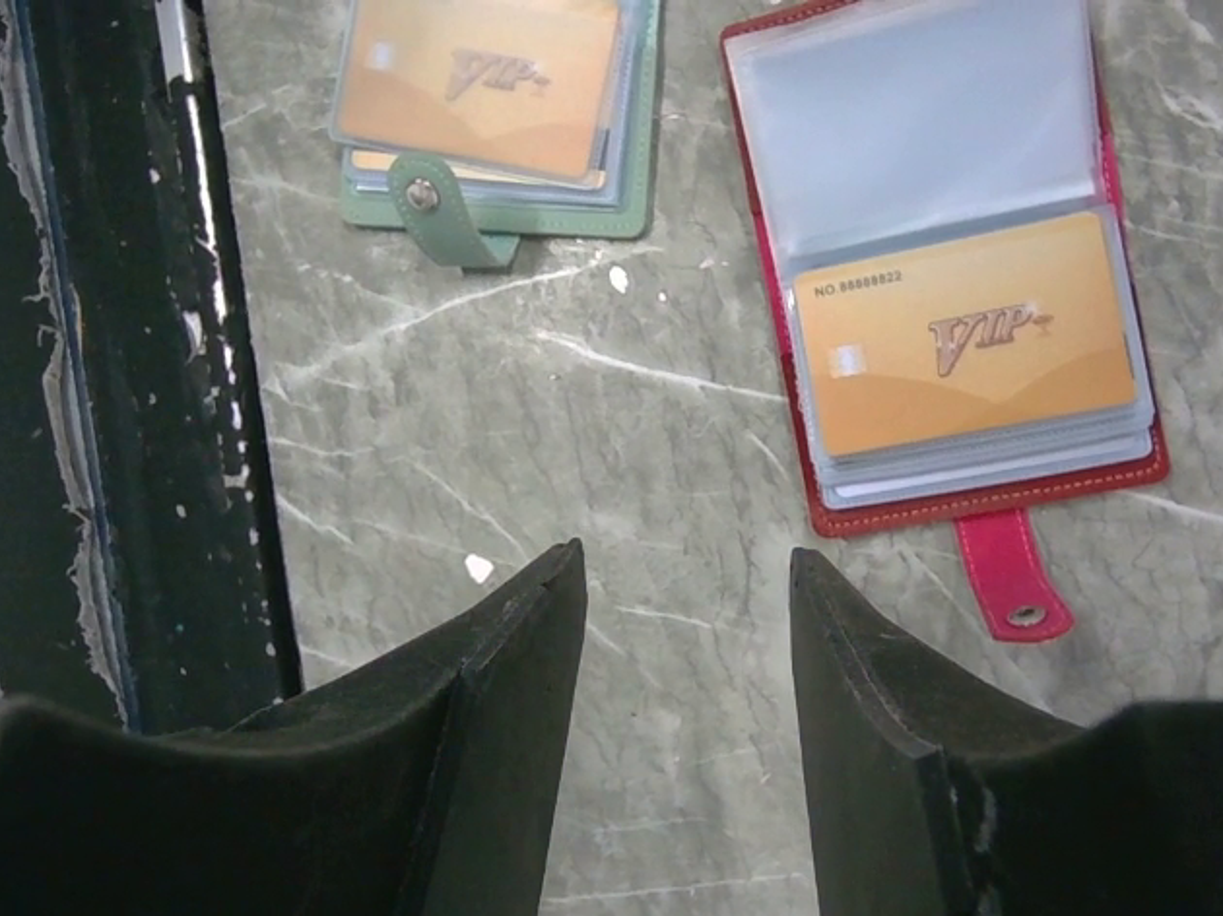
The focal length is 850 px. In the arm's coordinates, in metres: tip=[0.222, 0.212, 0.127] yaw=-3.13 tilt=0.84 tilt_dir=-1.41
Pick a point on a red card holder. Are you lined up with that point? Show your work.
Red card holder: at (851, 523)
Going straight down, the gripper lands at: (759, 505)
Error right in the image ≈ 0.029 m
Error up in the image ≈ -0.005 m
Image right, in the arm's axes = (cos(yaw), sin(yaw)) = (cos(-3.13), sin(-3.13)) = (-1.000, -0.012)
Image up, in the arm's axes = (-sin(yaw), cos(yaw)) = (0.012, -1.000)
Move = error right · image right + error up · image up = 0.029 · (-1.000, -0.012) + (-0.005) · (0.012, -1.000) = (-0.029, 0.005) m
Goal = tip + move = (0.222, 0.212) + (-0.029, 0.005) = (0.193, 0.217) m
Length of the move = √((-0.029)² + 0.005²) = 0.029 m
Lined up (within 0.02 m)? 0.029 ≥ 0.02, so no
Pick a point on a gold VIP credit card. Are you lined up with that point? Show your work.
Gold VIP credit card: at (963, 340)
Going straight down, the gripper lands at: (759, 505)
Error right in the image ≈ 0.060 m
Error up in the image ≈ 0.048 m
Image right, in the arm's axes = (cos(yaw), sin(yaw)) = (cos(-3.13), sin(-3.13)) = (-1.000, -0.012)
Image up, in the arm's axes = (-sin(yaw), cos(yaw)) = (0.012, -1.000)
Move = error right · image right + error up · image up = 0.060 · (-1.000, -0.012) + 0.048 · (0.012, -1.000) = (-0.059, -0.049) m
Goal = tip + move = (0.222, 0.212) + (-0.059, -0.049) = (0.163, 0.163) m
Length of the move = √((-0.059)² + (-0.049)²) = 0.077 m
Lined up (within 0.02 m)? 0.077 ≥ 0.02, so no
